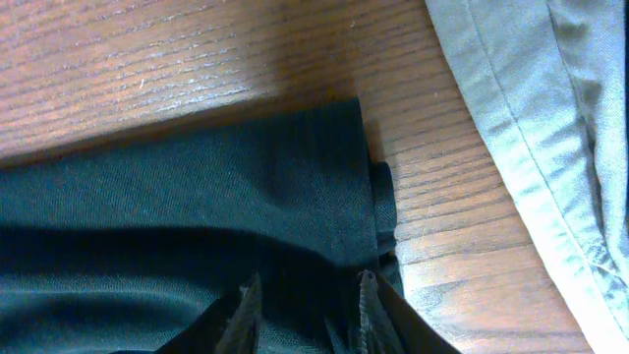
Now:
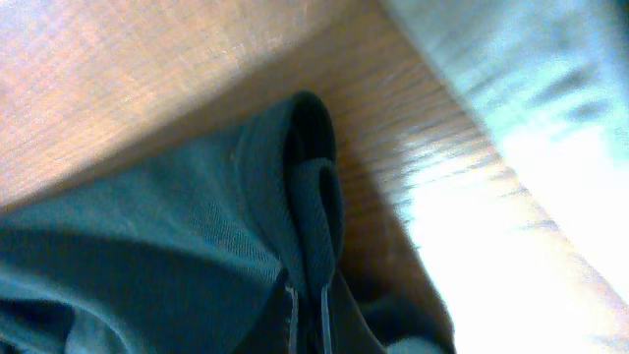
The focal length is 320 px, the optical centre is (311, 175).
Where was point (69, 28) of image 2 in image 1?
out of view
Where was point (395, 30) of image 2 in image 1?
[438, 65]
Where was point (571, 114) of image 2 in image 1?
[563, 159]
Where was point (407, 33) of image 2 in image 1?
[448, 69]
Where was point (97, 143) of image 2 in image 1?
[53, 132]
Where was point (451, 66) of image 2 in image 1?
[482, 106]
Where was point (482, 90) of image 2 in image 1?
[502, 131]
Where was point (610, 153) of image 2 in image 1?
[583, 192]
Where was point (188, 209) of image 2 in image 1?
[180, 221]
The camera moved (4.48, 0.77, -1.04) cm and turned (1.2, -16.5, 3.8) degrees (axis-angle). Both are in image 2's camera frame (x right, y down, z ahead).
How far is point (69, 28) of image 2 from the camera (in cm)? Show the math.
Match in image 1: out of view, so can't triangulate
Estimated depth ≈ 13.8 cm
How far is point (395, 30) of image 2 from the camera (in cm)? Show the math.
Match in image 1: (438, 65)
Lens distortion: small
Corrected for the turn = (438, 65) rotated by (-1.2, 16.5, -3.8) degrees = (551, 41)
Parallax in x = 551 − 395 = 156 px
Pixels from centre = 551 − 311 = 240 px
Depth = (focal length × move right − pixels from centre × move ahead) ÷ parallax = (320 × 4.48 − 240 × (-1.04)) ÷ 156 = (1433.6 − (-249.6)) ÷ 156 = 1683.2 ÷ 156 = 10.8 cm
